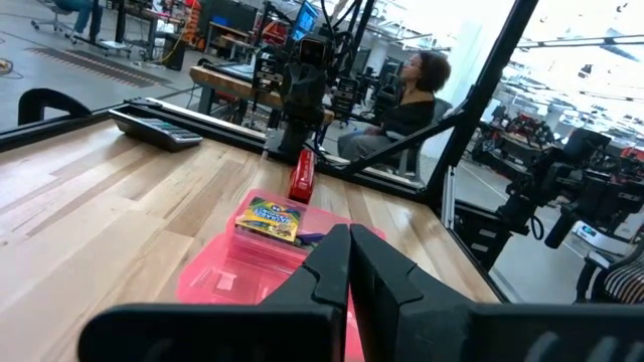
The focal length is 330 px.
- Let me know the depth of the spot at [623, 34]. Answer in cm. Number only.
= 404.8
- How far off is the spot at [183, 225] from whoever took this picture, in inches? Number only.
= 16.3
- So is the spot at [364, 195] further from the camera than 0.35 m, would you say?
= yes
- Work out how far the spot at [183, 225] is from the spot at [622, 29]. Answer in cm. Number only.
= 571.9
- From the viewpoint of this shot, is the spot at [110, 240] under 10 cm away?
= no
